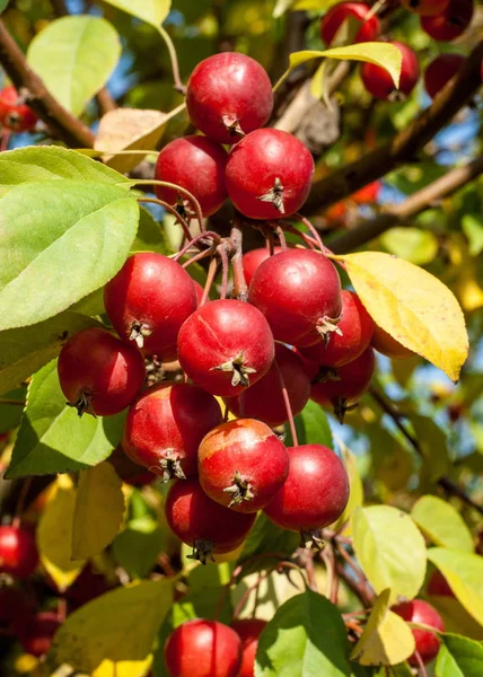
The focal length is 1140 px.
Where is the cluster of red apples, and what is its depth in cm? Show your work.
Location: (230, 337)
Endpoints: (230, 53), (230, 550)
Apparent size = 550 - 53 = 497 px
Actual size ~ 14.1 cm
Distance from the camera = focal length * actual size / apparent size = 1140 * 14.1 / 497 = 32.3 cm
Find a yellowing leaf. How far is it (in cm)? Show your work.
Location: (411, 307)
Endpoints: (348, 254), (465, 359)
Apparent size = sqrt((465 - 348)**2 + (359 - 254)**2) = 157 px
Actual size ~ 4.7 cm
Distance from the camera = focal length * actual size / apparent size = 1140 * 4.7 / 157 = 34.1 cm
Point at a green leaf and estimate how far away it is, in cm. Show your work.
Location: (353, 54)
Endpoints: (290, 59), (402, 56)
Apparent size = sqrt((402 - 290)**2 + (59 - 56)**2) = 112 px
Actual size ~ 3.4 cm
Distance from the camera = focal length * actual size / apparent size = 1140 * 3.4 / 112 = 34.6 cm
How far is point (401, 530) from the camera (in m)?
0.444
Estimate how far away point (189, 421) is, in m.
0.323
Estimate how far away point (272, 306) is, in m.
0.321
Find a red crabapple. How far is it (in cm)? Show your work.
Location: (150, 302)
Endpoints: (143, 252), (161, 360)
Apparent size = sqrt((161 - 143)**2 + (360 - 252)**2) = 109 px
Actual size ~ 3.0 cm
Distance from the camera = focal length * actual size / apparent size = 1140 * 3.0 / 109 = 31.4 cm
